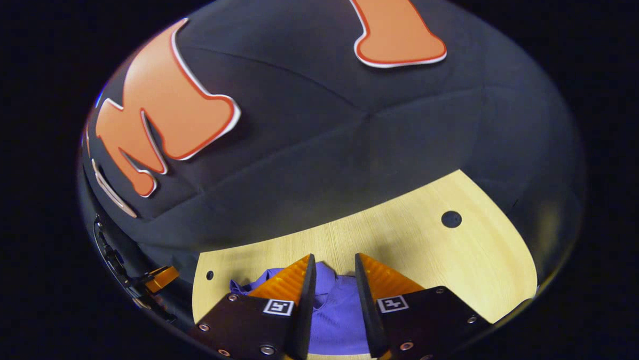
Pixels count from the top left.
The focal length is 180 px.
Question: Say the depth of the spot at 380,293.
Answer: about 7 cm

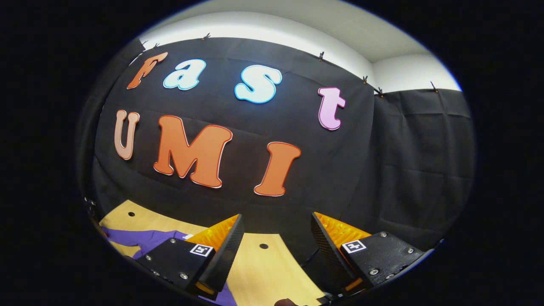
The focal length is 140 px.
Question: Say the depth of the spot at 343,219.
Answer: about 71 cm

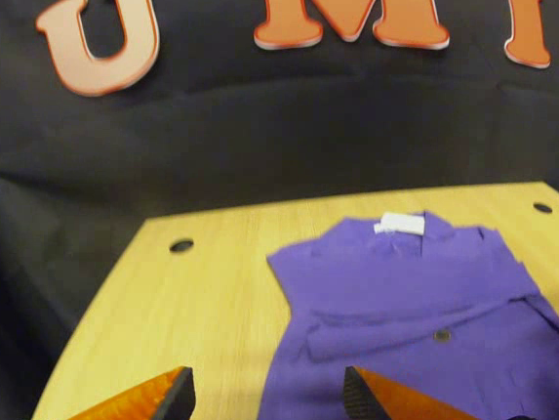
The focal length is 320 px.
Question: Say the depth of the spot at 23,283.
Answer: about 72 cm

